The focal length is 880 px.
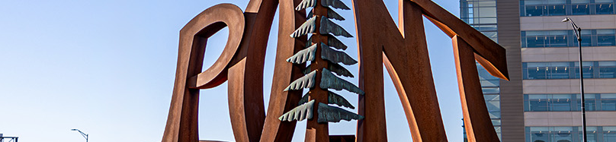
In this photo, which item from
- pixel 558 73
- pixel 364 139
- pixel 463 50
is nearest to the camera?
pixel 364 139

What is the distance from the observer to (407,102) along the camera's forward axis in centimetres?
2146

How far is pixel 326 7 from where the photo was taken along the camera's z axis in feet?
66.5

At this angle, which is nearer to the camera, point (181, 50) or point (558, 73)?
point (181, 50)

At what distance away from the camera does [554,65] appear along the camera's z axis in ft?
187

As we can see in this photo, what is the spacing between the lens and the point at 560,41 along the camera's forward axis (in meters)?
57.3

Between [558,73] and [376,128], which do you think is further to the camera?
[558,73]

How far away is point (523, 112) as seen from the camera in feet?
186

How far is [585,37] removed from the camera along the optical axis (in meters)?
57.3

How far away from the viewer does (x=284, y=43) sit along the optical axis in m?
21.7

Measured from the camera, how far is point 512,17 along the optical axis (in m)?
58.0

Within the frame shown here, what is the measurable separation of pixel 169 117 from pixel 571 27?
1595 inches

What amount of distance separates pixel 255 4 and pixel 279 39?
1.57m

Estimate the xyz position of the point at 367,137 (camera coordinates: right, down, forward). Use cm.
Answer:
(136, 151, 1980)

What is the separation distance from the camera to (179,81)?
23491 mm

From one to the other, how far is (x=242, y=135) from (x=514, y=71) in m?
39.0

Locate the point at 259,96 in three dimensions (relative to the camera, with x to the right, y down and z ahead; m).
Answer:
(-1.23, 0.66, 22.53)

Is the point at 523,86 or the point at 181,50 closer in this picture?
the point at 181,50

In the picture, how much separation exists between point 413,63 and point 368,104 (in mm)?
2471

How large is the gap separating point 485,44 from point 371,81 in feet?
16.6

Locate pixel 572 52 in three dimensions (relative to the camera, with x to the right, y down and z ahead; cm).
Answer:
(1739, -125, 5686)

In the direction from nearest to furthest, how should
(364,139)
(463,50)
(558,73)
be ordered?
(364,139) < (463,50) < (558,73)

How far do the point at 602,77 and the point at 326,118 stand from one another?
41636 millimetres
